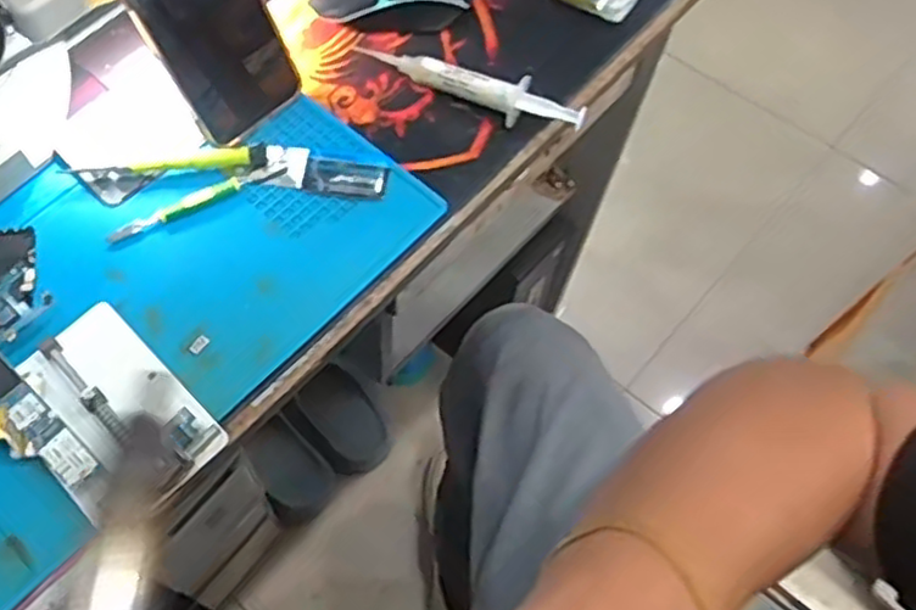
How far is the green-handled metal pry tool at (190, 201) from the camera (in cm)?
50.3
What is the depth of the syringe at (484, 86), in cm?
53.3
